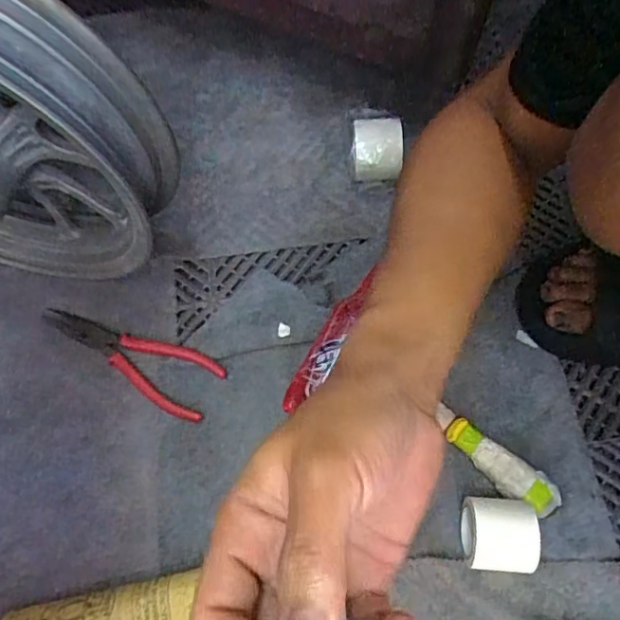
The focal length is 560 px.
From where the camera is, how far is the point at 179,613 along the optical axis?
16.82 inches

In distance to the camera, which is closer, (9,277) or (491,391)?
(491,391)

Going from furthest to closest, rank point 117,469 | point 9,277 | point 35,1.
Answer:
1. point 9,277
2. point 117,469
3. point 35,1

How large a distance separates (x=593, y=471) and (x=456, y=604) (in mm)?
171

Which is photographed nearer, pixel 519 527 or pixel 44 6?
pixel 44 6

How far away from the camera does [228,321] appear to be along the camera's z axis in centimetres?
56.1

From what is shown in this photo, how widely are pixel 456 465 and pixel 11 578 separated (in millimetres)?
400

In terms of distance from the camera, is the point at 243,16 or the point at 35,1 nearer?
the point at 35,1

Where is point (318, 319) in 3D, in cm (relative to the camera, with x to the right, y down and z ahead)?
(0.8, 1.0, 55.5)

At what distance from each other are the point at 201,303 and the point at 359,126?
25.0cm

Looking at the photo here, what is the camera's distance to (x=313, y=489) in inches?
7.72

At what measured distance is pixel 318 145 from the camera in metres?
0.66

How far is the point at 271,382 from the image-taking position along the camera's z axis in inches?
21.18

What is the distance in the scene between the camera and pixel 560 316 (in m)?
0.54

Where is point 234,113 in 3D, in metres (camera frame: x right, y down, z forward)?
(-0.092, -0.240, 0.688)

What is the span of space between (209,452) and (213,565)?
0.32 metres

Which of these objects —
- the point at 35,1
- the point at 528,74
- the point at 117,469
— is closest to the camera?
the point at 528,74

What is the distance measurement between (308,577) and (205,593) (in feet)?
0.14

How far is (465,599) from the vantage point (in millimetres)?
467

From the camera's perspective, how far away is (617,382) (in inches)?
21.46

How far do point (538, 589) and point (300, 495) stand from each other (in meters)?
0.37

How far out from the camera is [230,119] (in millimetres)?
684

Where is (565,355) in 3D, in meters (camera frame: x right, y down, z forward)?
(0.251, 0.045, 0.554)
